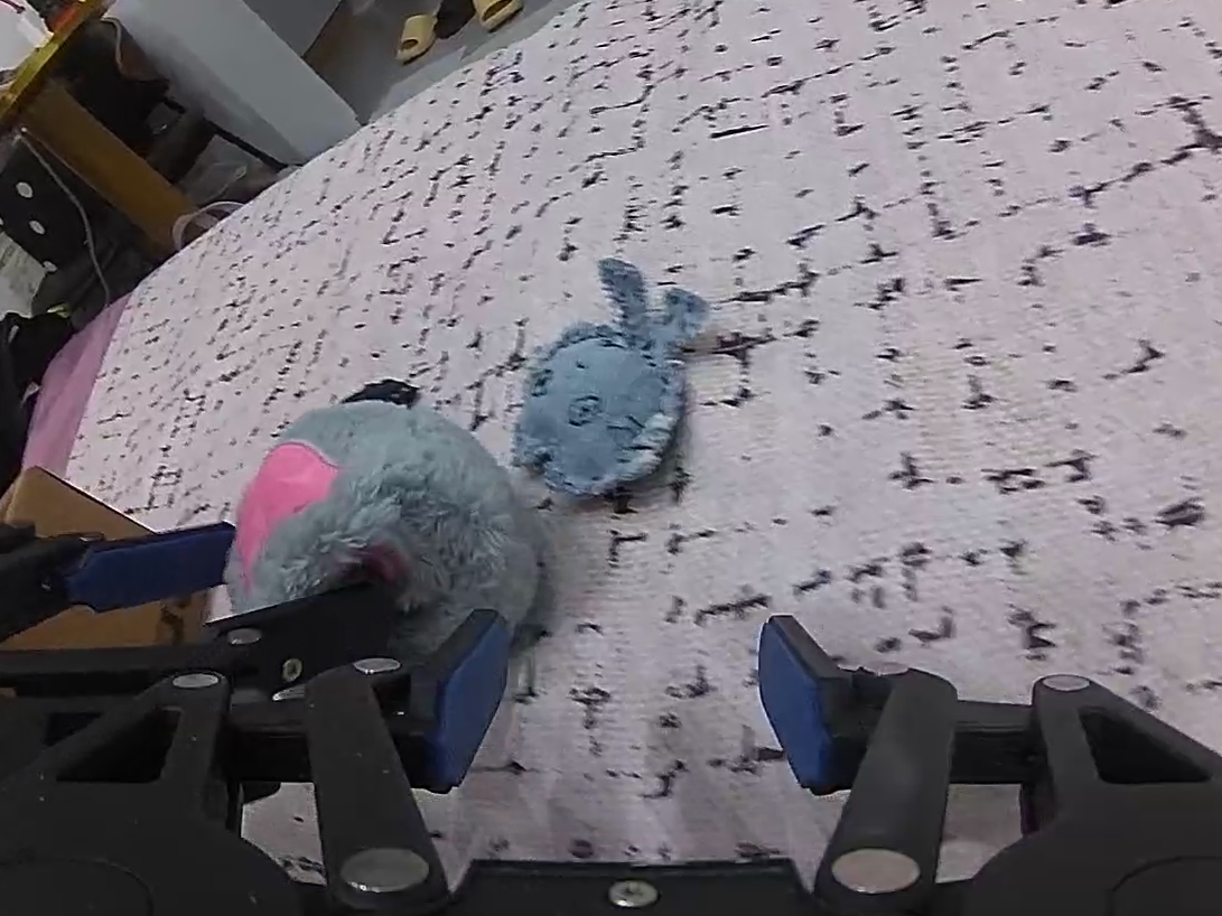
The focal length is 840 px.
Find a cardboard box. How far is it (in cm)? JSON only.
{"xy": [45, 502], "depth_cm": 26.4}
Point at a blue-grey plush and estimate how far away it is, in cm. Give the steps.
Location: (605, 395)
Edges: (560, 492), (647, 305)
Apparent size = sqrt((647 - 560)^2 + (492 - 305)^2) = 206 px
Real size ≈ 6.1 cm
Distance = focal length * real size / apparent size = 840 * 6.1 / 206 = 24.9 cm
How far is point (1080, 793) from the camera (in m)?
0.06
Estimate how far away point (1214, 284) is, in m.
0.17
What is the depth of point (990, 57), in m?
0.24
